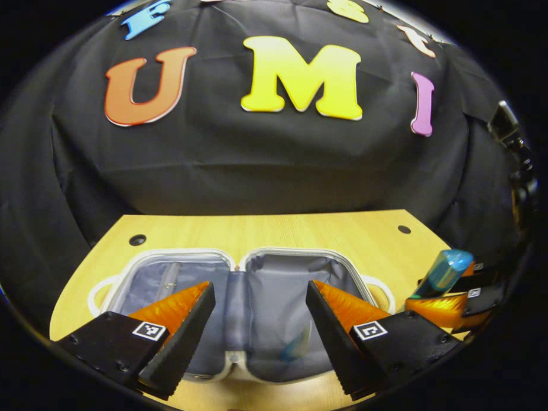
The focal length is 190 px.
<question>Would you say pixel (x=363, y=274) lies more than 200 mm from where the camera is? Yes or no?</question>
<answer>Yes</answer>
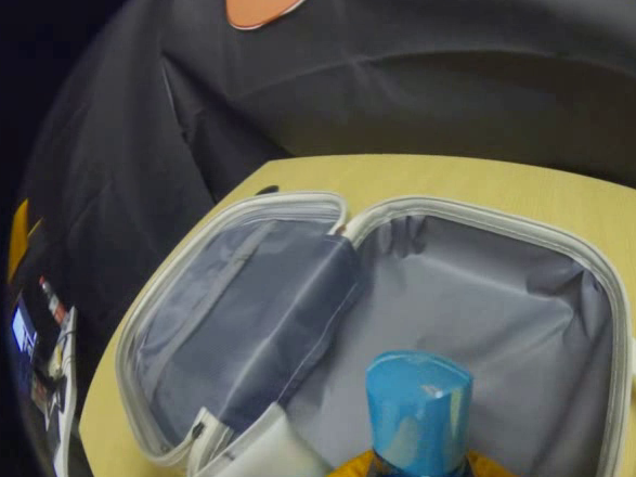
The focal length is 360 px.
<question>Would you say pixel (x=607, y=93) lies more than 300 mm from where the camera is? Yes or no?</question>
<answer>Yes</answer>
